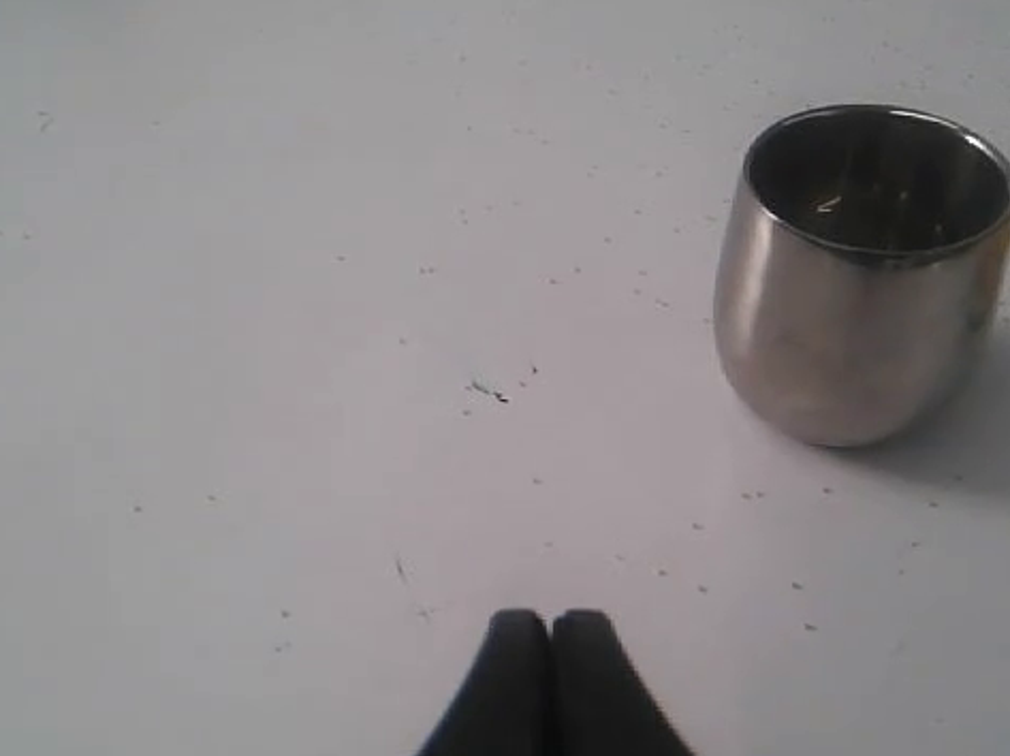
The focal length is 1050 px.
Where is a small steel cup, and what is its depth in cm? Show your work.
Location: (870, 229)
Edge pixels: (822, 445), (896, 109)
Size in pixels = √((896 - 822)² + (445 - 109)²) = 344 px
Actual size ≈ 9.2 cm
Distance from the camera = focal length · actual size / size in pixels = 1050 · 9.2 / 344 = 28.1 cm
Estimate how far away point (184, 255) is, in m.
0.365
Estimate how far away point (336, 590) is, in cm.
26.2
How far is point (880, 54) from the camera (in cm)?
45.9
